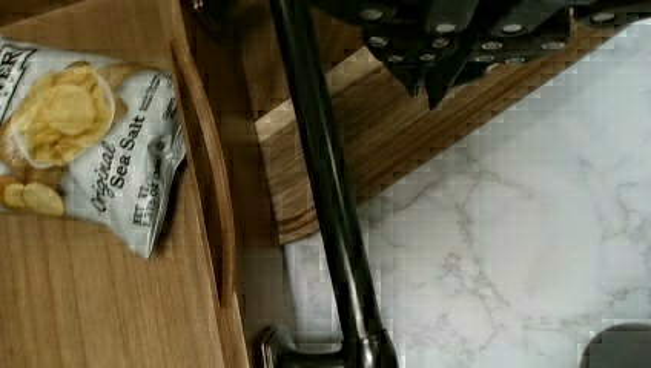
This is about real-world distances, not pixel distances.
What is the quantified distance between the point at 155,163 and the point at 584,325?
0.29 metres

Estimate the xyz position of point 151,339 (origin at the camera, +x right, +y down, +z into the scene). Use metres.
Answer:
(-0.119, 0.105, 0.311)

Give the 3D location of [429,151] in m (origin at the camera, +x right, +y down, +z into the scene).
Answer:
(0.065, -0.019, 0.317)

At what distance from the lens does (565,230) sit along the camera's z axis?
0.31 m

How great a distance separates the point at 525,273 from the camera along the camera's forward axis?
1.025 feet

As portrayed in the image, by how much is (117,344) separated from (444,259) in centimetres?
22.5

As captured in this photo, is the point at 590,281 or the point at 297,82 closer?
the point at 297,82

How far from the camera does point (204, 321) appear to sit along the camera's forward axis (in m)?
0.31

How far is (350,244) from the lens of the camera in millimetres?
250

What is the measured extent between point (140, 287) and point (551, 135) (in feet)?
0.96

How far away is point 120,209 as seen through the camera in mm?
281

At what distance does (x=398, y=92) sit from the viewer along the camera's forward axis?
1.058ft

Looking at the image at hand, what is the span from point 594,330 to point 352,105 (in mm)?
214

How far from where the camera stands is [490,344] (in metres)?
0.31

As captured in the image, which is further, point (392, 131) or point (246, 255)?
point (392, 131)

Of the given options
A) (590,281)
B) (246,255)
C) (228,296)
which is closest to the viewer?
(228,296)

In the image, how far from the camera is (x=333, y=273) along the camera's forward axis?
250 mm

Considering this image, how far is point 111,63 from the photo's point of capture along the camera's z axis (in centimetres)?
30.3

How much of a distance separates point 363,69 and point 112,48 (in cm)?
17.9

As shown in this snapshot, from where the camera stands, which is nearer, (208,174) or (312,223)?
(208,174)

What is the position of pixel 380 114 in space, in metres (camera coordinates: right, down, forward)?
(0.032, -0.044, 0.322)

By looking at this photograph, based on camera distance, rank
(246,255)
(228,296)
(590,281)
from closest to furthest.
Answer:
(228,296) < (246,255) < (590,281)

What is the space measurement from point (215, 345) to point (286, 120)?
0.16 m
